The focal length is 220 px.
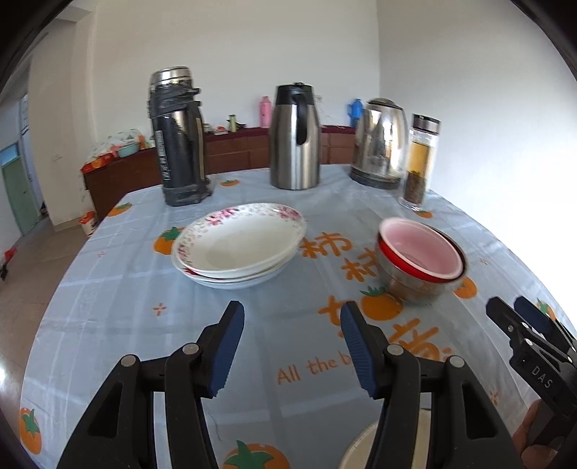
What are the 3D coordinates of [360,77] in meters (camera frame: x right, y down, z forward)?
(0.828, -2.052, 1.974)

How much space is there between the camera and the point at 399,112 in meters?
0.455

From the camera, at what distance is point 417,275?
19.5 cm

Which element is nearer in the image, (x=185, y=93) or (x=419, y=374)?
(x=419, y=374)

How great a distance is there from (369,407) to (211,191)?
533mm

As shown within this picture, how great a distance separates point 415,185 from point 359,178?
17.8 centimetres

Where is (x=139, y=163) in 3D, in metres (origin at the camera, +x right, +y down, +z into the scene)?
(-1.545, -0.866, 1.745)

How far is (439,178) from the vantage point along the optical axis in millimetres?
1646

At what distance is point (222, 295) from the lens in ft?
0.852

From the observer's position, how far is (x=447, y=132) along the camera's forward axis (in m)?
1.377

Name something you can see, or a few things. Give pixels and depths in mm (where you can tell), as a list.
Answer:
- light blue tablecloth [108,307]: 227 mm
- electric kettle [381,141]: 501 mm
- steel carafe [295,137]
- glass tea bottle [420,162]
- taped dark flask [179,137]: 388 mm

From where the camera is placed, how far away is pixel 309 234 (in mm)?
364

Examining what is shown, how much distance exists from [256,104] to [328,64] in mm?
974

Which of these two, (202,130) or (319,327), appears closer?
(319,327)

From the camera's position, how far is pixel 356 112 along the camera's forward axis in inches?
85.24

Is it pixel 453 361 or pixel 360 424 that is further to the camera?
pixel 360 424

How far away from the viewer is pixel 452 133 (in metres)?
1.325

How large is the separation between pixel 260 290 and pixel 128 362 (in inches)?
8.23
